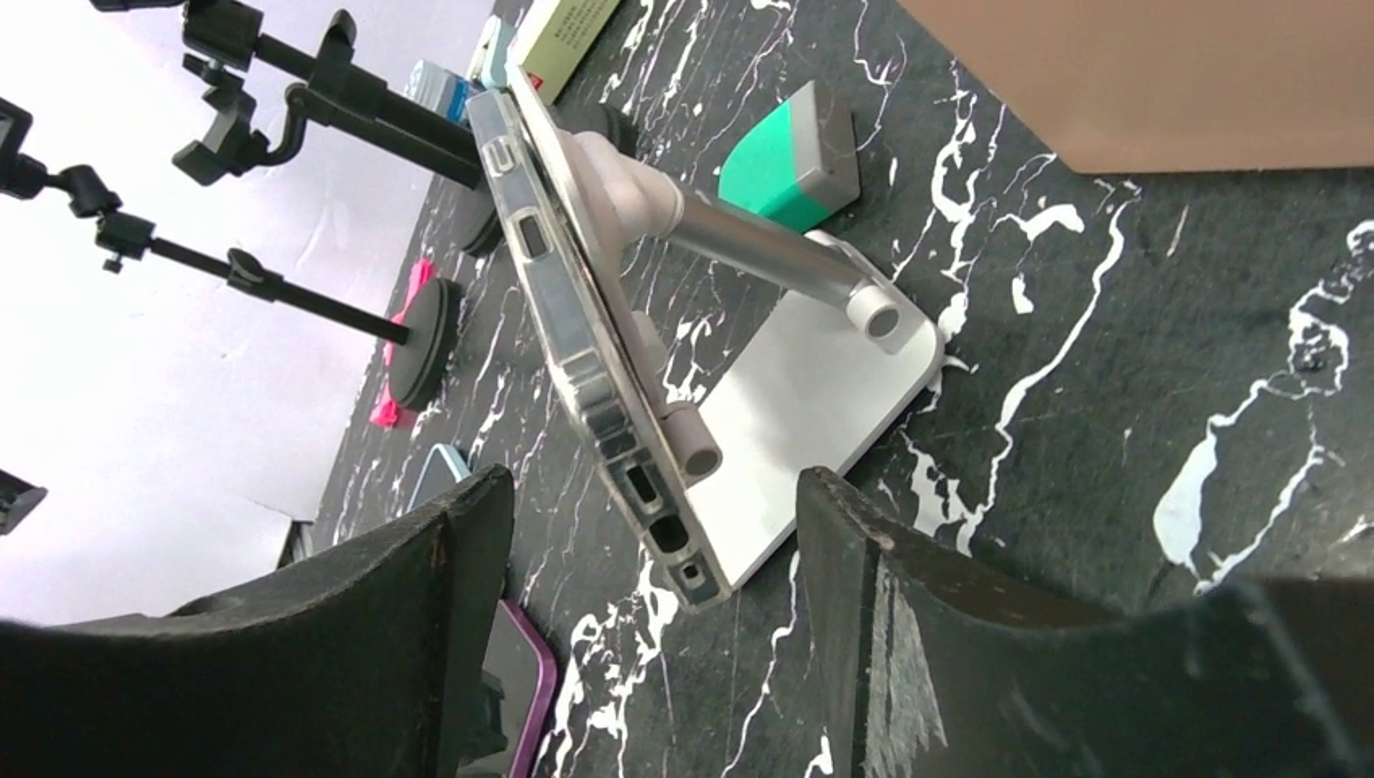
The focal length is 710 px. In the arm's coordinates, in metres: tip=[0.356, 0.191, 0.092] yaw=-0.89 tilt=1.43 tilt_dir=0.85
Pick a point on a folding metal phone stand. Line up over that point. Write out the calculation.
Folding metal phone stand: pixel (574, 203)
Going straight down, the gripper lands at: (881, 541)
Error right in the picture ~ 0.023 m, ignoring height (the point only appears left of the landing spot because of the viewpoint)
Error up in the picture ~ 0.039 m
Picture right, in the arm's axes = (cos(yaw), sin(yaw)) = (cos(-0.89), sin(-0.89)) = (0.629, -0.777)
Picture up, in the arm's axes = (-sin(yaw), cos(yaw)) = (0.777, 0.629)
Move = error right * picture right + error up * picture up = 0.023 * (0.629, -0.777) + 0.039 * (0.777, 0.629) = (0.045, 0.007) m
Target = tip + move = (0.356, 0.191) + (0.045, 0.007) = (0.401, 0.198) m
Distance to move = sqrt(0.045**2 + 0.007**2) = 0.046 m
Already lined up (within 0.02 m)? 0.046 >= 0.02, so no
